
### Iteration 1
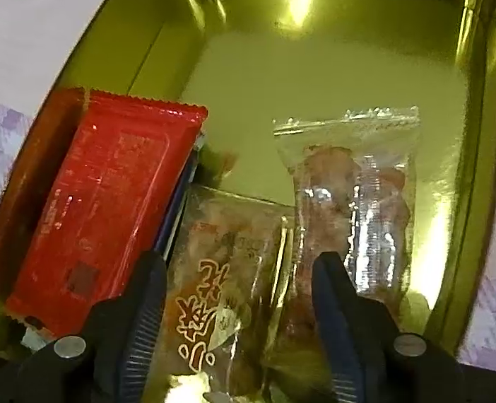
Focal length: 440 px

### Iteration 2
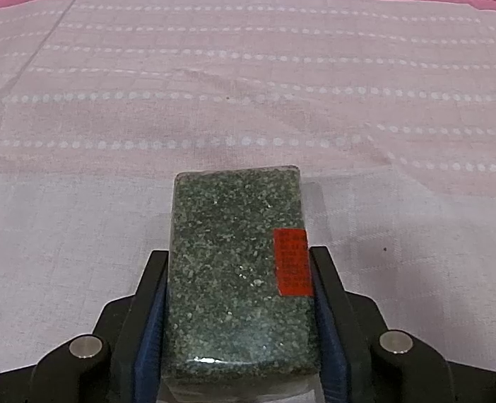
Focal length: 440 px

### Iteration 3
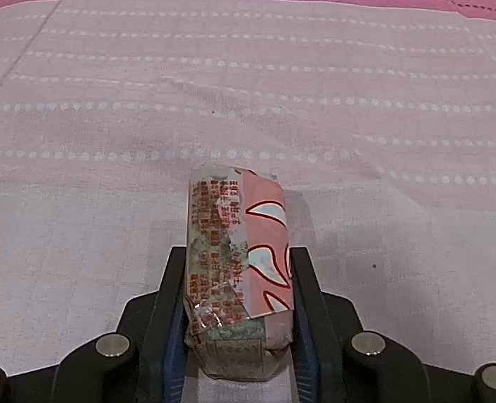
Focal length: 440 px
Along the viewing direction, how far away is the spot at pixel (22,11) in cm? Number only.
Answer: 20.5
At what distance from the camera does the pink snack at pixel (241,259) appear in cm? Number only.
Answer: 9.8
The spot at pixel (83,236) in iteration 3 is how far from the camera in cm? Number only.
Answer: 13.3
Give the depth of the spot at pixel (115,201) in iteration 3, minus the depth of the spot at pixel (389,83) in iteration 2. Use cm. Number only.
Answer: -3.0
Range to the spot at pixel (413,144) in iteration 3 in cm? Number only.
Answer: 15.6
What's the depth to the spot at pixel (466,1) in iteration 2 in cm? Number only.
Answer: 20.8
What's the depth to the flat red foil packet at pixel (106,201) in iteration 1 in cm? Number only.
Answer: 16.7
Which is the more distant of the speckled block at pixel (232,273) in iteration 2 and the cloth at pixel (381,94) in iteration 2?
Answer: cloth
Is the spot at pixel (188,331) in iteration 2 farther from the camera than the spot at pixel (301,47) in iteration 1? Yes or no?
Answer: no
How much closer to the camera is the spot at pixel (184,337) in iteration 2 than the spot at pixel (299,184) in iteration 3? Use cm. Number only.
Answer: 5.1
